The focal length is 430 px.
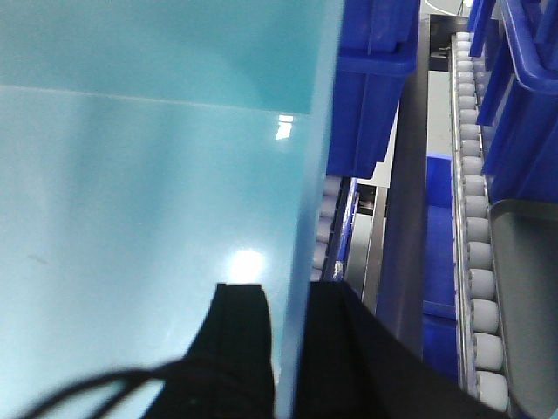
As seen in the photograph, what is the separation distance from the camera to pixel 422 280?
0.42 metres

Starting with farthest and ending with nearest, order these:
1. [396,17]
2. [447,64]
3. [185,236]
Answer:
[447,64]
[396,17]
[185,236]

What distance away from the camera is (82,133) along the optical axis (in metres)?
0.23

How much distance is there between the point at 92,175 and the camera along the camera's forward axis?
215 millimetres

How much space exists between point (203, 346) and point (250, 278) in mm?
124

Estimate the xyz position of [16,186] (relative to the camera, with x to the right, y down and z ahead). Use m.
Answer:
(-0.132, -0.005, 0.219)

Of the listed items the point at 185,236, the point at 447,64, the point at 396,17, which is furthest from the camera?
the point at 447,64

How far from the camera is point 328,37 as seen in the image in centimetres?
12.1

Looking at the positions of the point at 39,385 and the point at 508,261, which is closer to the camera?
the point at 39,385

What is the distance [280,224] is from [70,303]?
110 mm

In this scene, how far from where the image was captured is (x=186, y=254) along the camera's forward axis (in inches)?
8.15

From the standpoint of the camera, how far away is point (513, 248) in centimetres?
46.1

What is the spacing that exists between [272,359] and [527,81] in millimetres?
404

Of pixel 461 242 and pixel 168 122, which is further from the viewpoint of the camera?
pixel 461 242

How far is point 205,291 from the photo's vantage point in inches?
8.32

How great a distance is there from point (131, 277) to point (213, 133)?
0.08m

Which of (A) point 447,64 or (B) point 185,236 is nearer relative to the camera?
(B) point 185,236

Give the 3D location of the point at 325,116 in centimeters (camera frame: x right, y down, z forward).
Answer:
(1.3, -2.2, 11.8)

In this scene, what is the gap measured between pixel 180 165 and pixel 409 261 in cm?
28.2

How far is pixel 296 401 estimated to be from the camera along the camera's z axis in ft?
0.25

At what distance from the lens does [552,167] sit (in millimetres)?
460

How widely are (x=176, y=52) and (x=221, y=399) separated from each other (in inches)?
8.18

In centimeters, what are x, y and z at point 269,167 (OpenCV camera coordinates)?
(-0.4, -1.4, 21.9)
